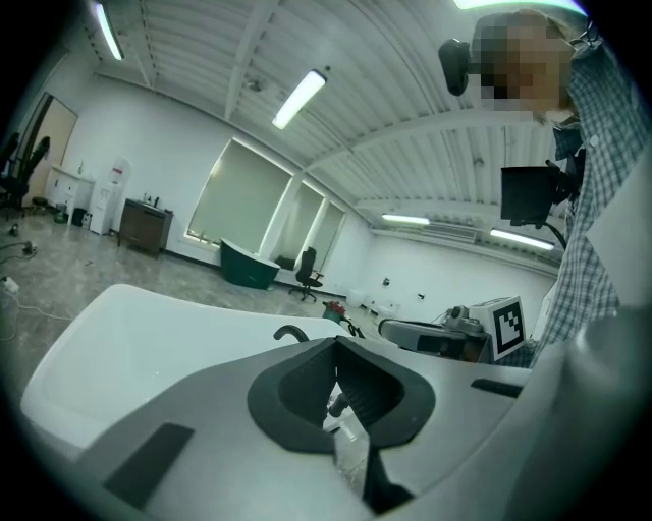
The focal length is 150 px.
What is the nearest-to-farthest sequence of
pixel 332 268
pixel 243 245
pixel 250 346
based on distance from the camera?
1. pixel 250 346
2. pixel 243 245
3. pixel 332 268

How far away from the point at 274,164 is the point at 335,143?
1.60 metres

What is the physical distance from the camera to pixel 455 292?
3228mm

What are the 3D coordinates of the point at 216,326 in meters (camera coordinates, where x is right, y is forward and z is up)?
(-0.653, 0.719, -0.386)

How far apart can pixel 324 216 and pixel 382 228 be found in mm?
2169

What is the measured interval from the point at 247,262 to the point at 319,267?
232.9 centimetres

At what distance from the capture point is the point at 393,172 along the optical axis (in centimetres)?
256.9

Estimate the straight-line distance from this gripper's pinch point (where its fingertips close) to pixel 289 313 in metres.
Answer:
2.68

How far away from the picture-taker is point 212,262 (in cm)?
278.2

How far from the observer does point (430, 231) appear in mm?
3466

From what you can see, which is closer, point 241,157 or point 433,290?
point 241,157

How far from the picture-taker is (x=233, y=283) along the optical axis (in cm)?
264.2

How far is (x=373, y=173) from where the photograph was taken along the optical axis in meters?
2.77

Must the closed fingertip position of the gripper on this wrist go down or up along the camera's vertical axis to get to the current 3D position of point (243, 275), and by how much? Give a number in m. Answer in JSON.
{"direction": "down", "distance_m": 0.258}

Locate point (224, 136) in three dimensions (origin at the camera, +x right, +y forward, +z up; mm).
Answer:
(-2183, 2288, 2506)

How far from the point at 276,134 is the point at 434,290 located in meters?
5.28

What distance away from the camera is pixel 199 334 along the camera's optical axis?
647mm

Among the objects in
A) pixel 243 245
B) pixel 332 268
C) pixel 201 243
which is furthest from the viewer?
pixel 332 268

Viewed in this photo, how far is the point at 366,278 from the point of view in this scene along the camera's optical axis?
17.470 feet

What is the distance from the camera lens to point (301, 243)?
13.469ft

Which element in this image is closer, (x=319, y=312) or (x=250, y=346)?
(x=250, y=346)

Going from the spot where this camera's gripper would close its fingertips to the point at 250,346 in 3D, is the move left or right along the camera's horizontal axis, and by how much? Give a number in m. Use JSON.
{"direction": "left", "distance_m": 0.533}

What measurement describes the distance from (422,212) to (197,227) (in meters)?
5.03

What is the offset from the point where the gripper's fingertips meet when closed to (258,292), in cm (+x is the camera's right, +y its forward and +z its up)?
(-143.0, 269.8, -61.1)

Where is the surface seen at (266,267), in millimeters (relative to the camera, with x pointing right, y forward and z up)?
(-1266, 2879, -166)

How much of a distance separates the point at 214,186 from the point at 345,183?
9.983 feet

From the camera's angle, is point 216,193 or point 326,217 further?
point 326,217
